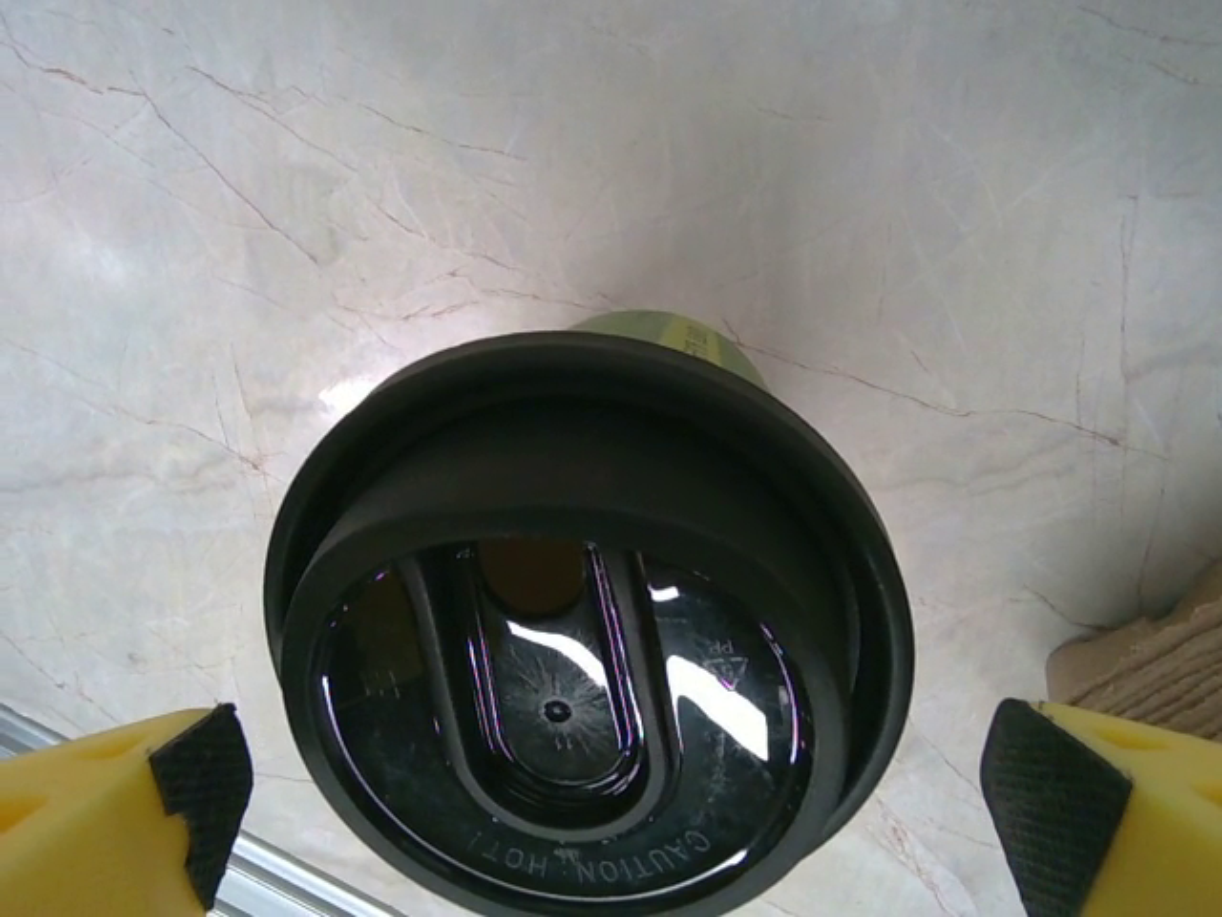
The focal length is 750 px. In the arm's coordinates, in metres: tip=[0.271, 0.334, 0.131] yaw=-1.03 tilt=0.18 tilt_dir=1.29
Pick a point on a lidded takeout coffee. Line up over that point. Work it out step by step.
Lidded takeout coffee: at (573, 574)
Going straight down, the gripper lands at: (614, 742)
Gap right in the image ≈ -0.004 m
Gap up in the image ≈ 0.024 m
Image right, in the arm's axes = (cos(yaw), sin(yaw)) = (cos(-1.03), sin(-1.03)) = (0.515, -0.857)
Image up, in the arm's axes = (-sin(yaw), cos(yaw)) = (0.857, 0.515)
Move = gap right · image right + gap up · image up = -0.004 · (0.515, -0.857) + 0.024 · (0.857, 0.515) = (0.019, 0.016) m
Target = tip + move = (0.271, 0.334) + (0.019, 0.016) = (0.290, 0.350) m
Distance to move = √(0.019² + 0.016²) = 0.025 m
Already lined up (within 0.02 m)? 0.025 ≥ 0.02, so no
